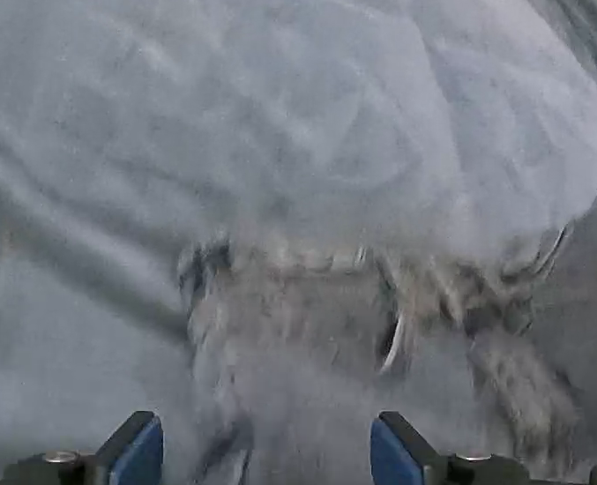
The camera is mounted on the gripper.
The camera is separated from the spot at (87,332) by 9.5 inches.
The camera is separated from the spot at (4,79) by 11.3 inches.
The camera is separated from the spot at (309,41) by 17.4 inches.
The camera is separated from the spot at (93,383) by 9.1 inches.
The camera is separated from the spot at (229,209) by 12.8 inches.
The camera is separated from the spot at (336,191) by 14.5 inches.
